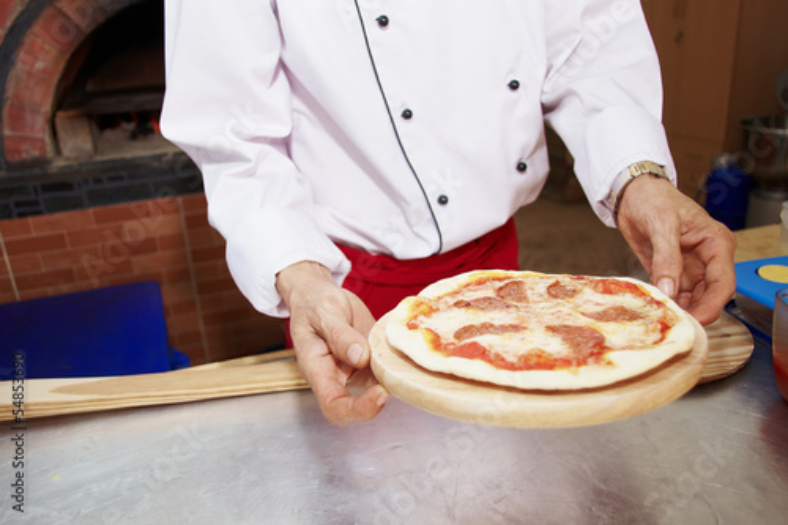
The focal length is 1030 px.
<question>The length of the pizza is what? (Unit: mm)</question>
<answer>246 mm.</answer>
